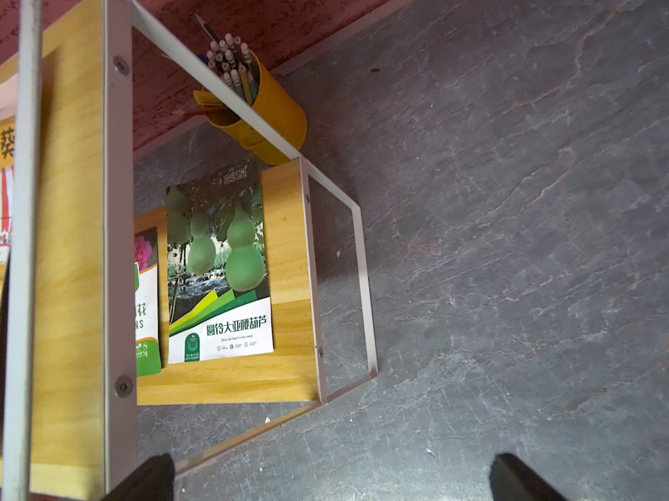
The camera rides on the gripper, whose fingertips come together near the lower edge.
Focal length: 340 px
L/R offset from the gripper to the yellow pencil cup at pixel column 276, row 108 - Left: 6.6 centimeters
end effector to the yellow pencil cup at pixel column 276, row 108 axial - 41.2 centimeters
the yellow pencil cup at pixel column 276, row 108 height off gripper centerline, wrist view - Up: 8.3 centimeters
